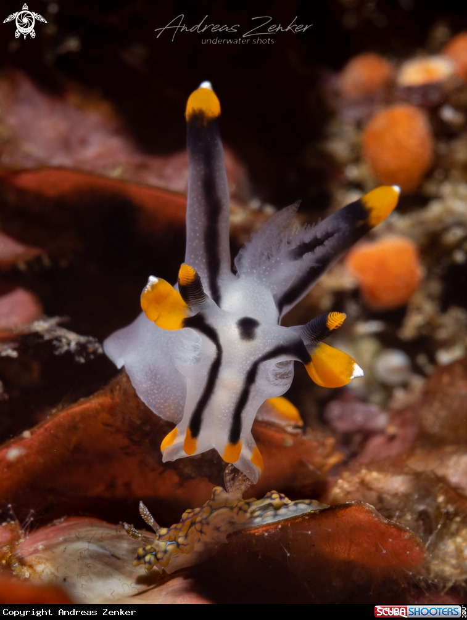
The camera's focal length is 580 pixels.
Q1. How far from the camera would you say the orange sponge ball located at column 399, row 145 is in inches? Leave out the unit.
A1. 1.1

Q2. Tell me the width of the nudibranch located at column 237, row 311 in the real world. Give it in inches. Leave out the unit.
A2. 0.3

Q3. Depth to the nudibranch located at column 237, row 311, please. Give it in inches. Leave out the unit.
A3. 0.7

